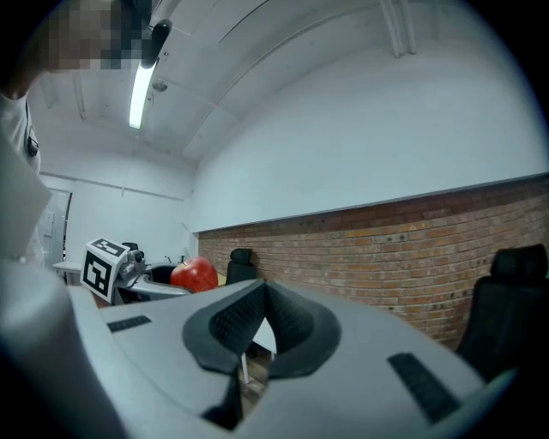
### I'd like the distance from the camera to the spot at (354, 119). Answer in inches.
28.4 in

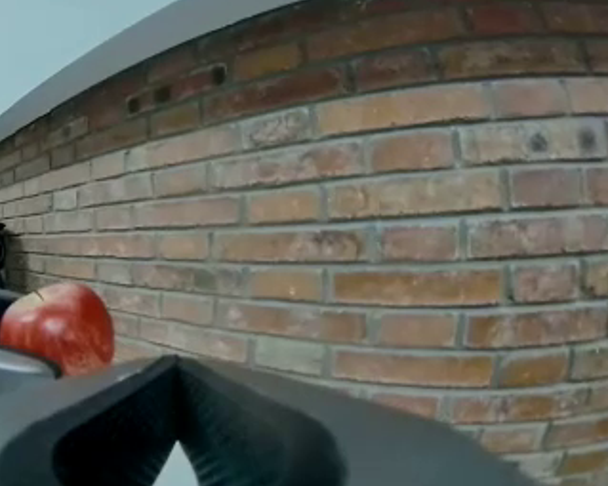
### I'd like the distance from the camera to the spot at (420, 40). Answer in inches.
14.1 in

